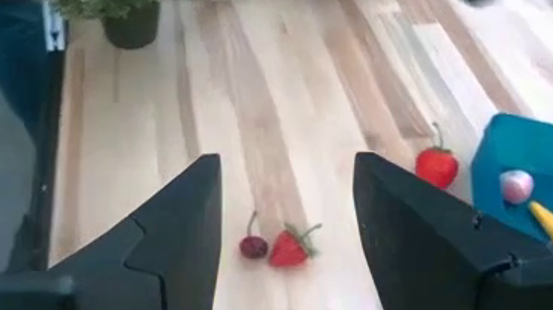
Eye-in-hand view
1. Can you tell how far the red strawberry at 293,250 is from the camera? (in mm) Answer in JSON.
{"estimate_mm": 419}
2. How far apart sideways are the gripper tips and the red strawberry at 293,250, and in what direction? (in mm) Answer in JSON. Use signs: + is right.
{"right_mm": 32}
3. To get the tool pointing straight at the fruit at 252,244, which way do I go and by how much? (in mm) Answer in JSON. Use signs: + is right and up.
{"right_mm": -3, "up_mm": -221}
4. How far away along the pointing direction is the fruit at 252,244 from the gripper fingertips? (in mm) Answer in JSON.
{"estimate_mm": 254}
